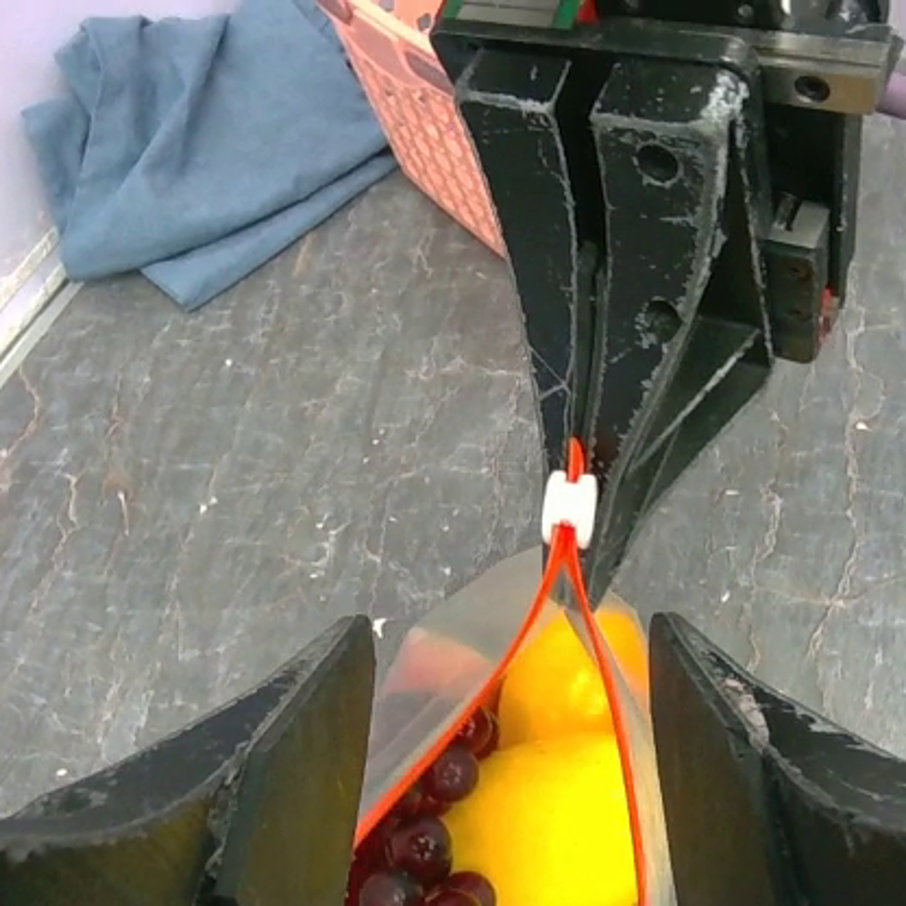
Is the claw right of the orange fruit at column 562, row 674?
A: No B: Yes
A
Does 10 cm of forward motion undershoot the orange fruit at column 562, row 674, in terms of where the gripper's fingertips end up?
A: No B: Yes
A
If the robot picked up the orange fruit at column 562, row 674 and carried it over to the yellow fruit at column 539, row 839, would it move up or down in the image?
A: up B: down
B
